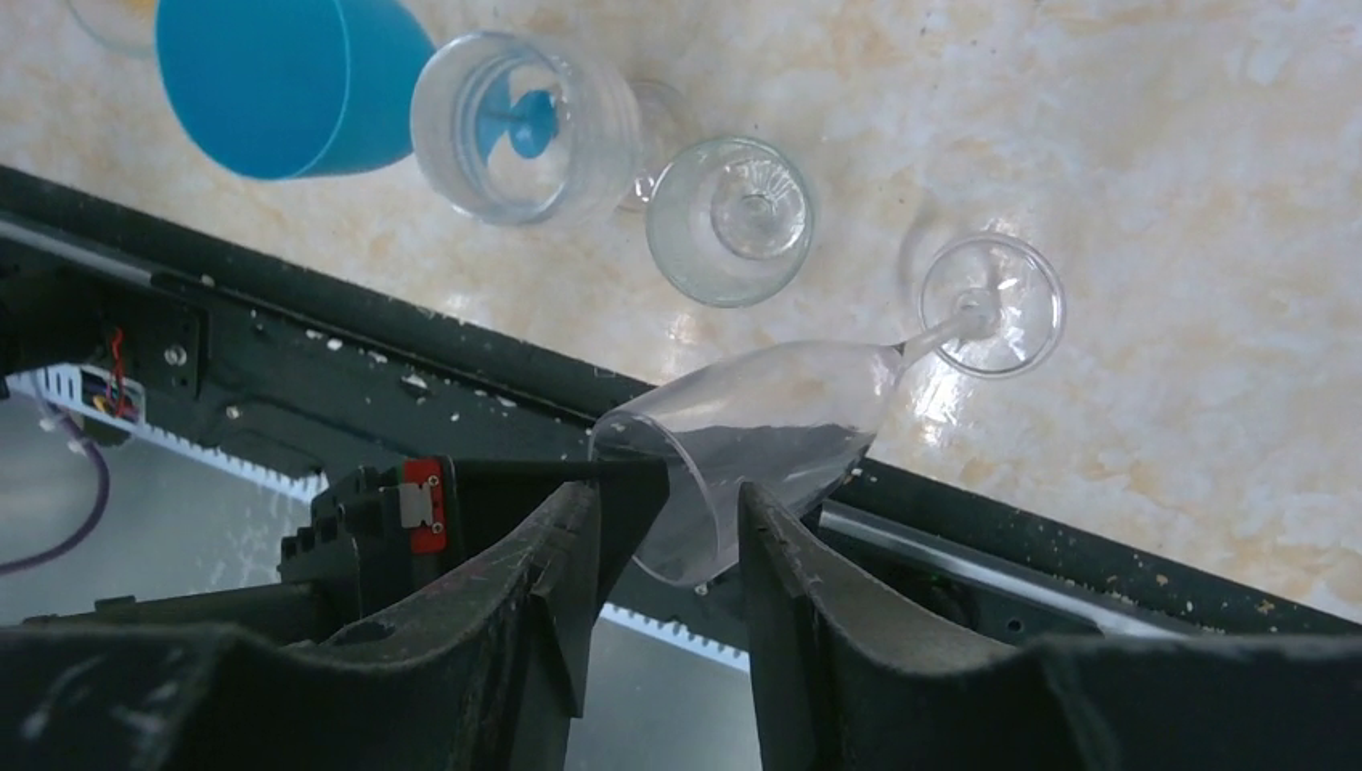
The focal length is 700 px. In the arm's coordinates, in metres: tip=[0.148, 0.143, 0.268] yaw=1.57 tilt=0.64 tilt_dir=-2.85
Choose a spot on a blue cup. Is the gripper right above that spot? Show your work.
Blue cup: pixel (291, 73)
Spot straight below the gripper: (699, 425)
Gap right in the image ≈ -0.181 m
Gap up in the image ≈ 0.109 m
Image right, in the arm's axes = (cos(yaw), sin(yaw)) = (cos(1.57), sin(1.57)) = (0.001, 1.000)
Image up, in the arm's axes = (-sin(yaw), cos(yaw)) = (-1.000, 0.001)
Move = gap right × image right + gap up × image up = -0.181 × (0.001, 1.000) + 0.109 × (-1.000, 0.001) = (-0.109, -0.181) m
Goal = tip + move = (0.148, 0.143) + (-0.109, -0.181) = (0.039, -0.038) m
Length of the move = √((-0.109)² + (-0.181)²) = 0.211 m
Lined up (within 0.02 m)? 0.211 ≥ 0.02, so no
